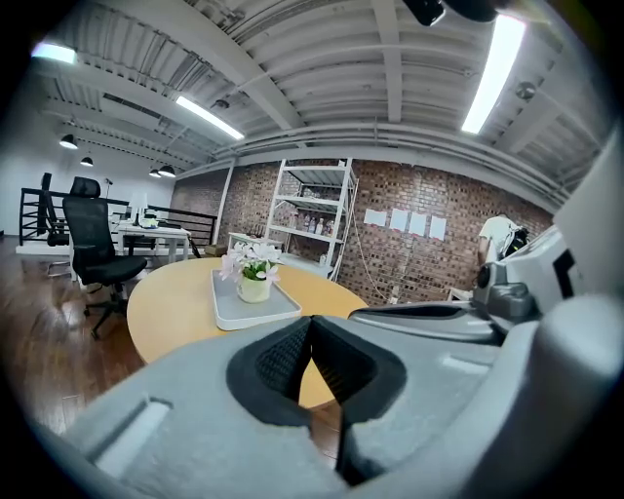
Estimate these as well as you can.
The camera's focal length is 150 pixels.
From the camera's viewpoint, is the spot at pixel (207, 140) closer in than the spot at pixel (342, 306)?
nope
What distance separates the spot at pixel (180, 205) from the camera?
approximately 4.46 meters
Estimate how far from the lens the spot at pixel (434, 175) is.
approximately 1.66 meters
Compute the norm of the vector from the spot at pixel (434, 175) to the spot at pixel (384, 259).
approximately 1.47 meters
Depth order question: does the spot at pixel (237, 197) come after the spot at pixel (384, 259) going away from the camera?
yep
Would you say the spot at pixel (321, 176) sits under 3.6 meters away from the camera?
yep
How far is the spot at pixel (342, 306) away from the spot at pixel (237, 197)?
approximately 3.51 meters
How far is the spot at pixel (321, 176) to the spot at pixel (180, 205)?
approximately 5.79 meters
